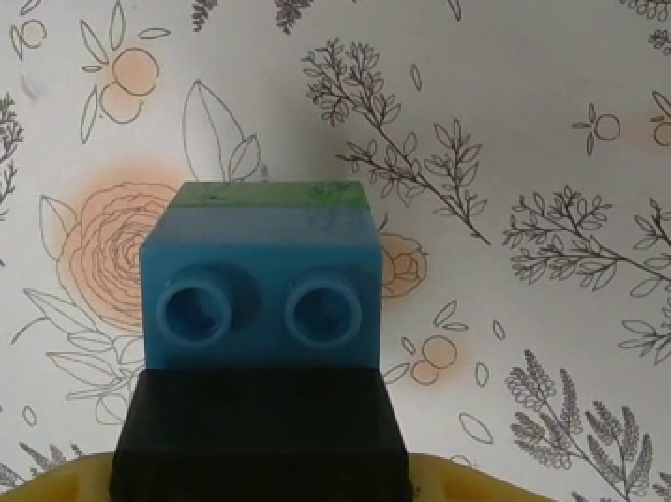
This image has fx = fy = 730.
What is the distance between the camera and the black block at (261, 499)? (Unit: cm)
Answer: 7.5 centimetres
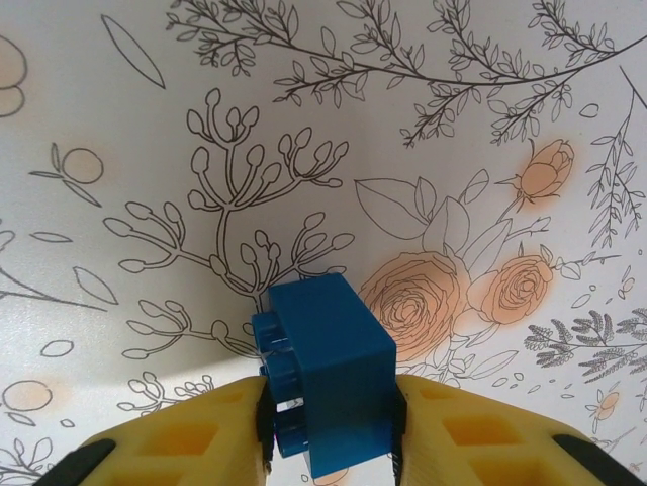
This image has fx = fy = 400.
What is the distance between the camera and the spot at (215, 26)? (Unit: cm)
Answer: 7.3 centimetres
